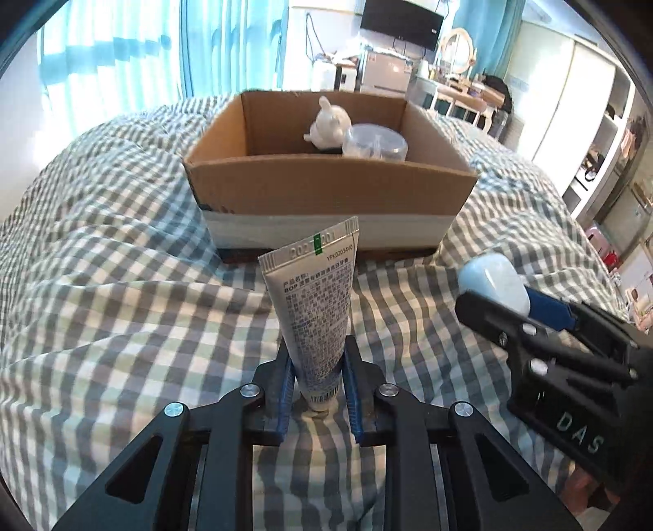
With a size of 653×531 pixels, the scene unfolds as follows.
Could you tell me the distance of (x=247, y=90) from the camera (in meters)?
0.232

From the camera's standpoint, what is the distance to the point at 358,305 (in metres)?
0.206

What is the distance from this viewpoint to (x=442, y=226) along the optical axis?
19.9 centimetres

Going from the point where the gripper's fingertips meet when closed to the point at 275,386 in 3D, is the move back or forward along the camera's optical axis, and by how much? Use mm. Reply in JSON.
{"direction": "back", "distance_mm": 48}

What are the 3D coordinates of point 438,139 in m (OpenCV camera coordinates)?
(0.122, -0.142, 0.202)

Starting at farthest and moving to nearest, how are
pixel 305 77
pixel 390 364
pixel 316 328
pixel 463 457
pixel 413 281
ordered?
pixel 305 77, pixel 413 281, pixel 390 364, pixel 316 328, pixel 463 457

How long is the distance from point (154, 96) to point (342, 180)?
183.4cm

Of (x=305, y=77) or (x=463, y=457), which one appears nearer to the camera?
(x=463, y=457)

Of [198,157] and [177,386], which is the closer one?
[177,386]

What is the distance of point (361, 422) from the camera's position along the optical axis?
6.7cm

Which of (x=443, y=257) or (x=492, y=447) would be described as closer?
(x=492, y=447)

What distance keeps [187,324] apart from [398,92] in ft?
7.116

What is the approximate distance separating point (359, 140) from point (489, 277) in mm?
166

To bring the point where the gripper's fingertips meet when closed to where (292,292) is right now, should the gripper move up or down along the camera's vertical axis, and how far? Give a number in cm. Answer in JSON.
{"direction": "up", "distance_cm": 3.1}

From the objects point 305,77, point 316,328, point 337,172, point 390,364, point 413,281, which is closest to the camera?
point 316,328

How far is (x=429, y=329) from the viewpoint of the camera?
0.197 metres

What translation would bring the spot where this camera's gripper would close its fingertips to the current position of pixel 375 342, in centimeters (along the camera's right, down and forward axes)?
(4.6, 1.3, 5.8)

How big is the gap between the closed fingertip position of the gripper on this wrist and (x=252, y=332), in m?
0.043

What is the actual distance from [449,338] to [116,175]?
1.208 ft

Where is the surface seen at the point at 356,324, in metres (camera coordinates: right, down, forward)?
(0.032, 0.035, 0.199)

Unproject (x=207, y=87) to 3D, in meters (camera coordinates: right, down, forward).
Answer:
(-0.949, -1.682, 1.548)

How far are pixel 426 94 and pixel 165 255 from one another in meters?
2.416

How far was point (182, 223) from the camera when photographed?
21.8cm

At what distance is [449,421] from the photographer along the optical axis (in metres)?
0.063

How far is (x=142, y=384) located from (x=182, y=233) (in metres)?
0.155

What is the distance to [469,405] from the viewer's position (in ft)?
0.210

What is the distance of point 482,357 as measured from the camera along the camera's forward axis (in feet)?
0.492
